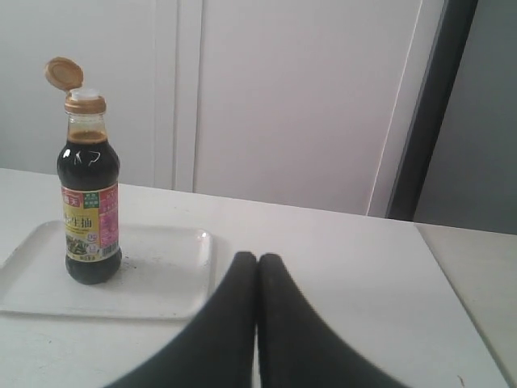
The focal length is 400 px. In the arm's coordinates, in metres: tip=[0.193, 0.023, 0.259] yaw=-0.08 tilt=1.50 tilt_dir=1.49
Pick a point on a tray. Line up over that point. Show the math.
Tray: pixel (170, 279)
Spot straight below the gripper: below the image
Error right in the image ≈ -0.095 m
Error up in the image ≈ 0.326 m
Image right, in the arm's axes = (cos(yaw), sin(yaw)) = (cos(-0.08), sin(-0.08)) = (0.997, -0.080)
Image up, in the arm's axes = (-sin(yaw), cos(yaw)) = (0.080, 0.997)
Move = error right × image right + error up × image up = -0.095 × (0.997, -0.080) + 0.326 × (0.080, 0.997) = (-0.069, 0.333) m
Goal = tip + move = (0.193, 0.023) + (-0.069, 0.333) = (0.124, 0.356) m
Distance to move = √((-0.069)² + 0.333²) = 0.340 m
Lined up before the move (within 0.02 m)? 0.340 ≥ 0.02, so no
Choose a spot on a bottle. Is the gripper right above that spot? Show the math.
Bottle: pixel (89, 212)
Spot straight below the gripper: below the image
Error right in the image ≈ -0.180 m
Error up in the image ≈ 0.305 m
Image right, in the arm's axes = (cos(yaw), sin(yaw)) = (cos(-0.08), sin(-0.08)) = (0.997, -0.080)
Image up, in the arm's axes = (-sin(yaw), cos(yaw)) = (0.080, 0.997)
Move = error right × image right + error up × image up = -0.180 × (0.997, -0.080) + 0.305 × (0.080, 0.997) = (-0.155, 0.318) m
Goal = tip + move = (0.193, 0.023) + (-0.155, 0.318) = (0.038, 0.341) m
Distance to move = √((-0.155)² + 0.318²) = 0.354 m
Lined up (within 0.02 m)? 0.354 ≥ 0.02, so no
